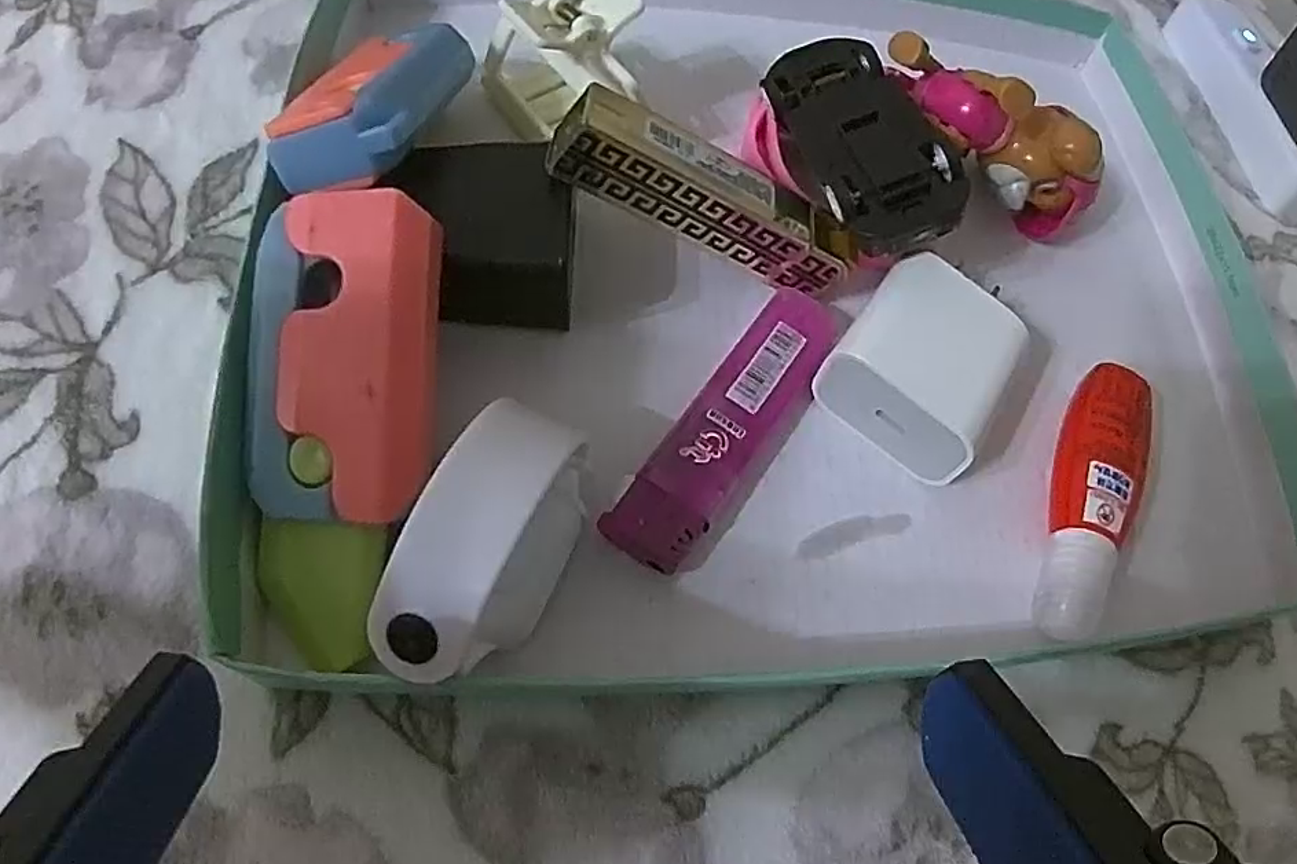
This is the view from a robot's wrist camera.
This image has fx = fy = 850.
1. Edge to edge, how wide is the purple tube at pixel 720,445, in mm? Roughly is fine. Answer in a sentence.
Side to side, the width of the purple tube at pixel 720,445 is about 22 millimetres.
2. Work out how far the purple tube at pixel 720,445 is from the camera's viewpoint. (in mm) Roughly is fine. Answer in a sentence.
From the lens, the purple tube at pixel 720,445 is about 190 millimetres away.
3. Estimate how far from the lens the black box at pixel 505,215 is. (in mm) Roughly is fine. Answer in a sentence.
The distance from the camera to the black box at pixel 505,215 is 194 millimetres.
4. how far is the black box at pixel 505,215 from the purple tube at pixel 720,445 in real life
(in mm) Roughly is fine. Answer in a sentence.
Measured point to point, the purple tube at pixel 720,445 and the black box at pixel 505,215 are 73 millimetres apart.
